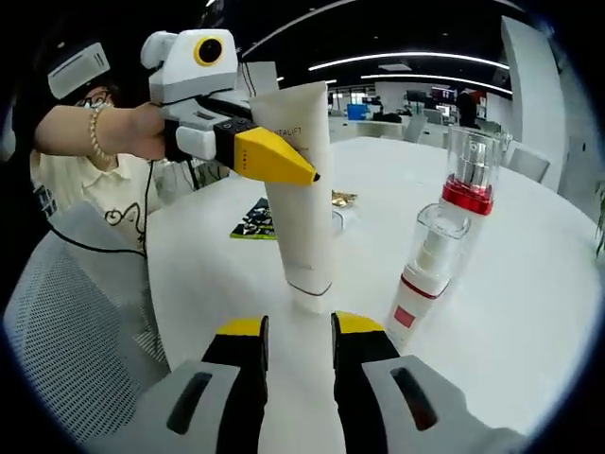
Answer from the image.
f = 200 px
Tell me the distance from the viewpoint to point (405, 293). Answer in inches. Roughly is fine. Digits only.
4
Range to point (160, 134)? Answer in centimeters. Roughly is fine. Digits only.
15
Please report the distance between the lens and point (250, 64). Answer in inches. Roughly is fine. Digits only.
134
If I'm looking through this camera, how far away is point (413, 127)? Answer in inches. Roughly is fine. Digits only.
66
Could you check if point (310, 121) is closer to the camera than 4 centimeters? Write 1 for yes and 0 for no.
0
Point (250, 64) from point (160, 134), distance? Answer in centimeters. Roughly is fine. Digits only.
501
